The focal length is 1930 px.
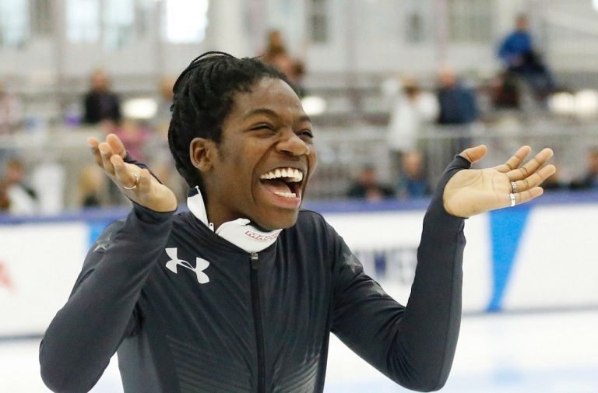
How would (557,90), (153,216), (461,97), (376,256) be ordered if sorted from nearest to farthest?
(153,216), (376,256), (461,97), (557,90)

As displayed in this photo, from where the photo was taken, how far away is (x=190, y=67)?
175 inches

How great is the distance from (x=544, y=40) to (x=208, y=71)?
2618cm

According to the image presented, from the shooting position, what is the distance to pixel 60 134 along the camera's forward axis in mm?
20453

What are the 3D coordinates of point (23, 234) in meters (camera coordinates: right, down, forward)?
(-2.43, 0.34, 16.98)

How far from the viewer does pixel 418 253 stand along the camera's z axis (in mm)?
4133

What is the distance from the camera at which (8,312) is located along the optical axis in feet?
54.8

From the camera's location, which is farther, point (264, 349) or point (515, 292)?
point (515, 292)

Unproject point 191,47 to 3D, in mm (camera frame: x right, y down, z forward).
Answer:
(-1536, -2130, 27453)

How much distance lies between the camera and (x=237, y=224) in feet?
13.7

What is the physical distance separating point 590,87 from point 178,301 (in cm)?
2394

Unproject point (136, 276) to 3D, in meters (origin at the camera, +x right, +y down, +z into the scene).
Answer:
(-0.31, 0.15, 3.62)

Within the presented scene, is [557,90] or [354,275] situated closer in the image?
[354,275]

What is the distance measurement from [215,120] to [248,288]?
1.24 ft

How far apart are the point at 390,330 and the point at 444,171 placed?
40cm

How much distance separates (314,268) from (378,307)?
19 centimetres

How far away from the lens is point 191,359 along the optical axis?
411cm

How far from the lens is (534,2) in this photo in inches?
1181

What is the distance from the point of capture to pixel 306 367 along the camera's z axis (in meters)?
4.29

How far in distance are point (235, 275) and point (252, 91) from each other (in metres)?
0.41

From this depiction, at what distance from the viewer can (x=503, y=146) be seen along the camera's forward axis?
20641 mm

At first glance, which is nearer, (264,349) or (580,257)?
(264,349)

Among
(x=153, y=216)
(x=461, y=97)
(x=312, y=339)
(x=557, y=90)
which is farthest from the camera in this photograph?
(x=557, y=90)
